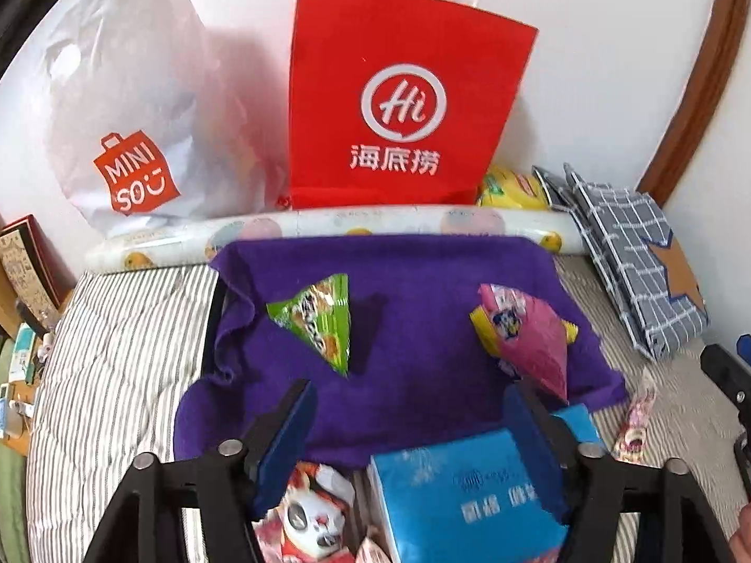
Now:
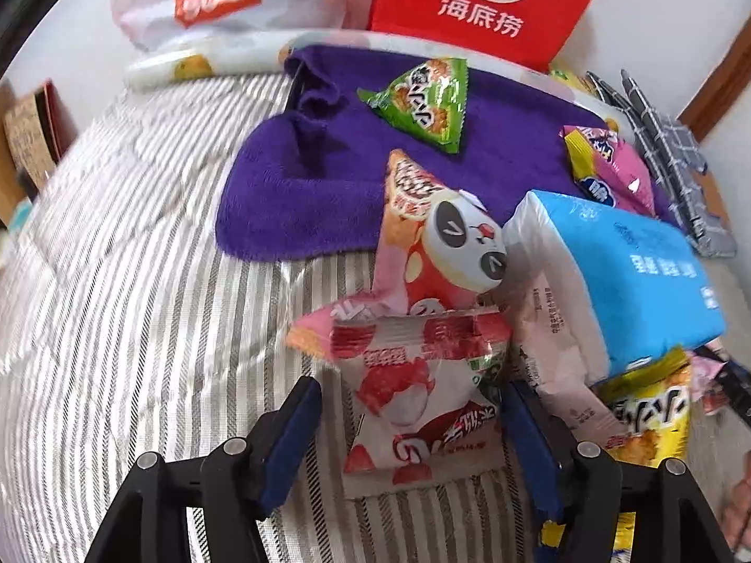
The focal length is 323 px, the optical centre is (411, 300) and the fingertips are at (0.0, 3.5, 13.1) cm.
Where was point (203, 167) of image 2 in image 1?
[160, 393]
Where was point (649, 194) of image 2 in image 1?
[560, 364]
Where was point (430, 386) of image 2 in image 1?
out of view
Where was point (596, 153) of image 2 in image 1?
[499, 333]
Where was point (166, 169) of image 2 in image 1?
[135, 388]
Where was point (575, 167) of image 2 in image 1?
[484, 344]
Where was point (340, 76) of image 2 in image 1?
[255, 282]
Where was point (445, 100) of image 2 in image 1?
[331, 329]
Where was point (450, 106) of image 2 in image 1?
[336, 333]
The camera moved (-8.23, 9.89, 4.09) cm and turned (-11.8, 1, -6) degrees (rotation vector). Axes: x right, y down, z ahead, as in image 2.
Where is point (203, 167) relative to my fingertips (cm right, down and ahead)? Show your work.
Same point in image 1: (160, 393)
Lens distortion: too large to triangulate
Depth by eye: about 16.4 cm
Right of the camera: about -13.5 cm
Down from the camera: about -8.6 cm
Offset = (right, down, depth) - fingertips = (-13.5, -8.6, 16.4) - (0.0, 3.5, 13.1) = (-13.5, -12.1, 3.3) cm
Between the fingers? no
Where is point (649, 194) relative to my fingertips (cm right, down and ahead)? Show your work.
Same point in image 1: (560, 364)
Lens distortion: too large to triangulate
Depth by eye: about 19.8 cm
Right of the camera: about 19.2 cm
Down from the camera: about -8.6 cm
Offset = (right, down, depth) - fingertips = (19.2, -8.6, 19.8) - (0.0, 3.5, 13.1) = (19.2, -12.1, 6.7) cm
Between the fingers? no
